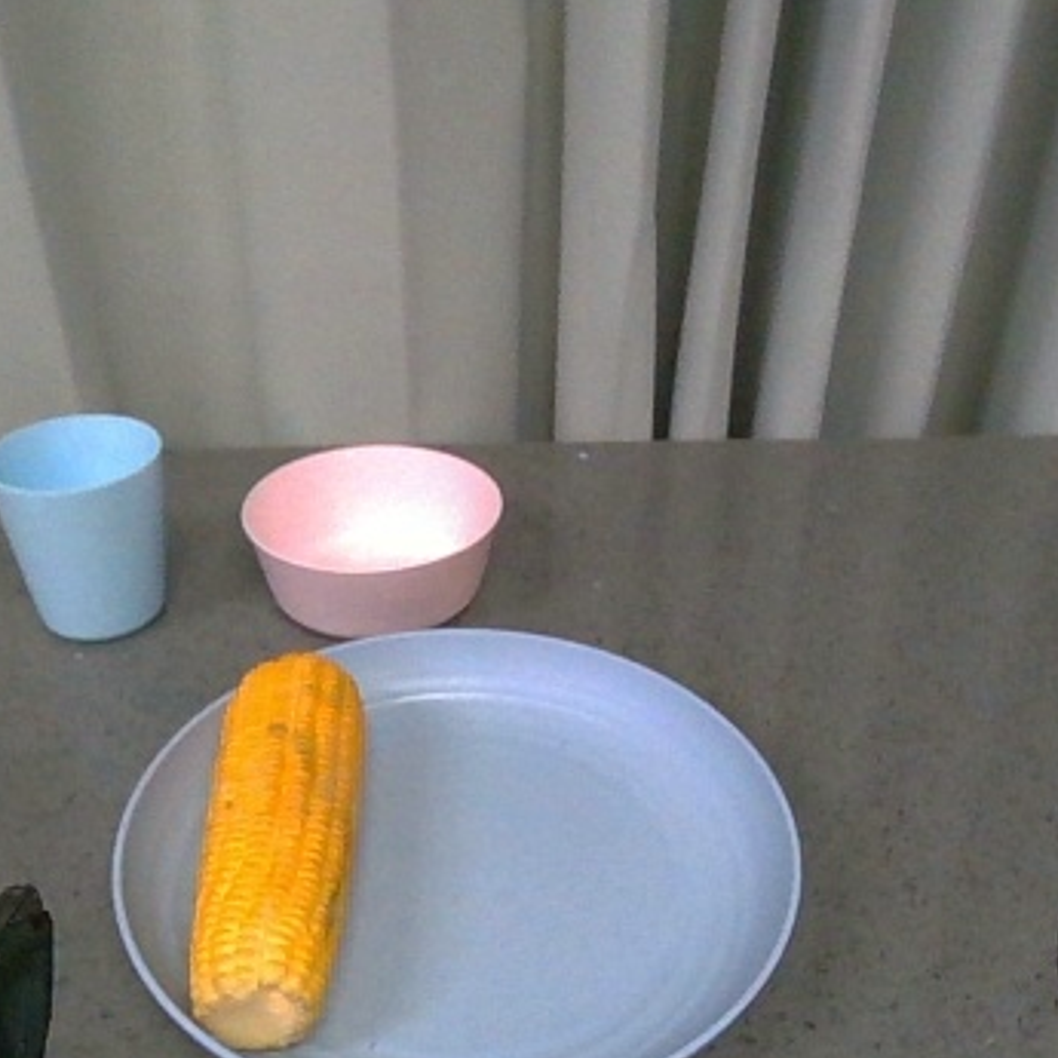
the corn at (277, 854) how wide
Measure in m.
0.047 m.
